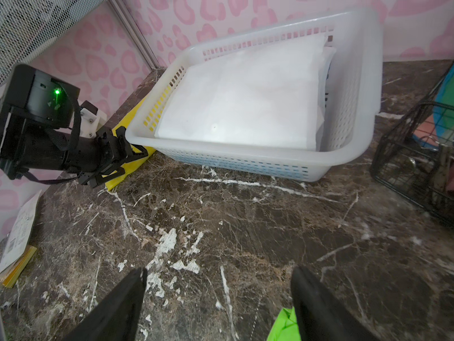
Q: How far should I advance the hand so its fingertips are level with the white slotted plastic basket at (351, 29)?
A) 94 mm
B) 476 mm
C) 162 mm
D) 278 mm
A: D) 278 mm
Q: Quick one: lateral offset from the jaws to the white slotted plastic basket?
A) 201 mm to the left
B) 201 mm to the right
A: B) 201 mm to the right
Q: How much should the hand move up or down, in its own frame, to line up with the white slotted plastic basket?
A) 137 mm up
B) 137 mm down
A: A) 137 mm up
